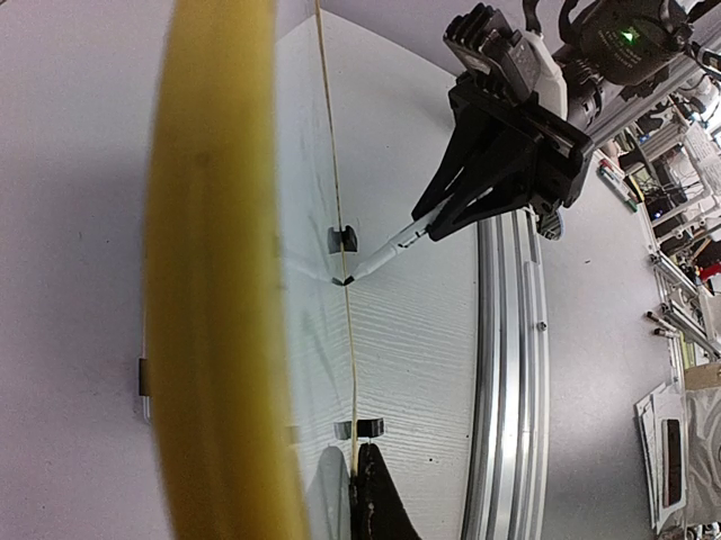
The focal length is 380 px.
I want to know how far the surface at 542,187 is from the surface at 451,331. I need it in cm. 17.5
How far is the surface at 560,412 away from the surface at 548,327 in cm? 10.0
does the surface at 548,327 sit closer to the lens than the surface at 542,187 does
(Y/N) N
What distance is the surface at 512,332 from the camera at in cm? 37.9
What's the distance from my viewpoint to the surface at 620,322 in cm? 49.3
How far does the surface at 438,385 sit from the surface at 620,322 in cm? 37.9
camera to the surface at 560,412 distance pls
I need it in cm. 36.5
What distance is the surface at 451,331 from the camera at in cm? 35.9
